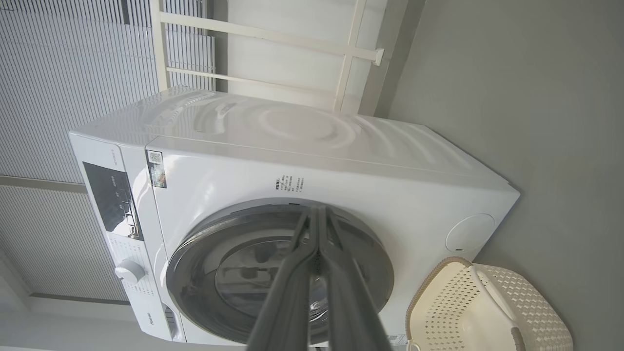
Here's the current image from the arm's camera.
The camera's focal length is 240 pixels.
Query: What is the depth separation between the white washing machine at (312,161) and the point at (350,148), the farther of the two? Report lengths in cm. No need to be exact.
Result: 9
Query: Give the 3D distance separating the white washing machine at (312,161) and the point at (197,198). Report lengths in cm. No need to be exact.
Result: 21
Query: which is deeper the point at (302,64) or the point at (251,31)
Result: point at (302,64)
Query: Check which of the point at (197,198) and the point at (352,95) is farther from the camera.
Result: point at (352,95)
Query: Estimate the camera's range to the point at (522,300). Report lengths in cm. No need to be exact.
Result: 38
